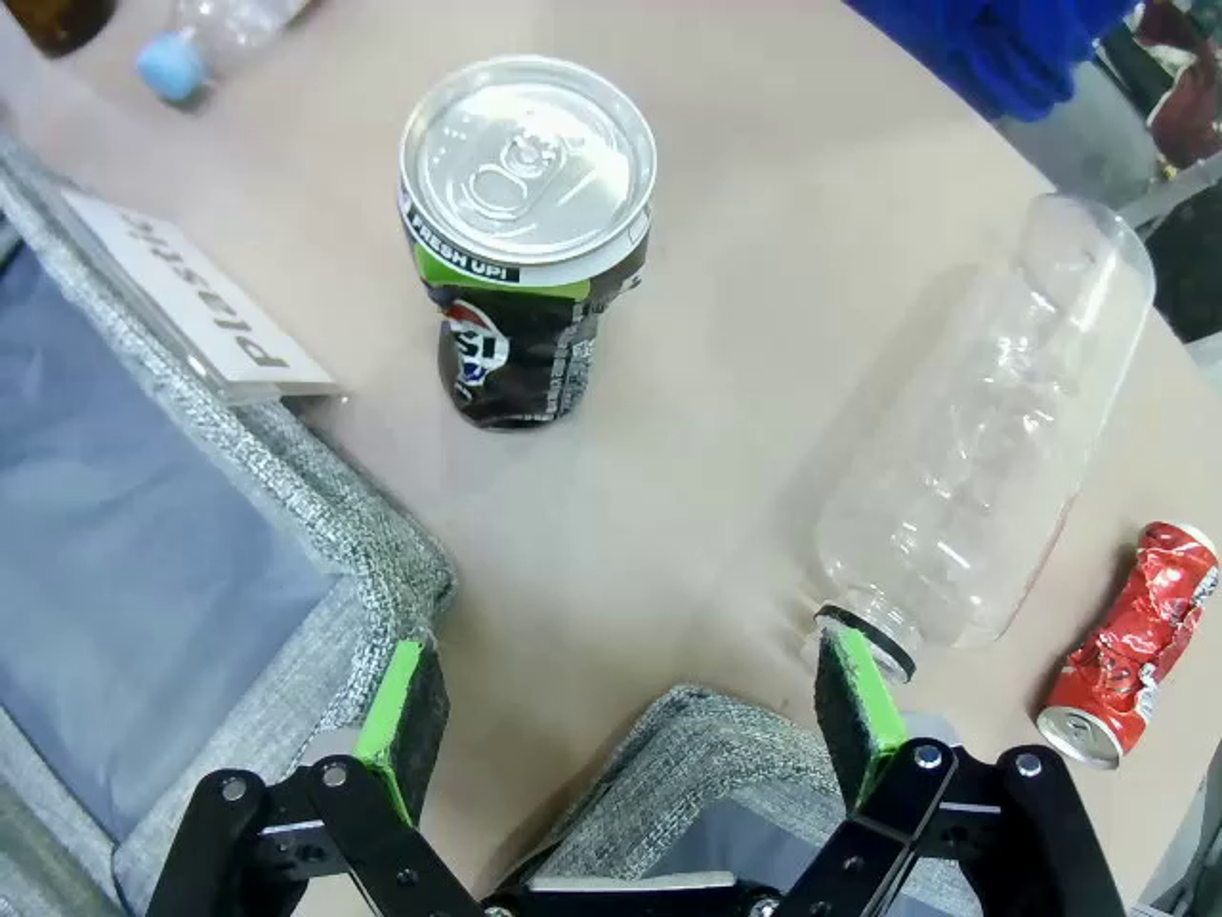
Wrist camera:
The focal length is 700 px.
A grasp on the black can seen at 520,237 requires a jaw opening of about 5 cm.
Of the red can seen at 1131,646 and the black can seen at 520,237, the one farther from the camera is the red can.
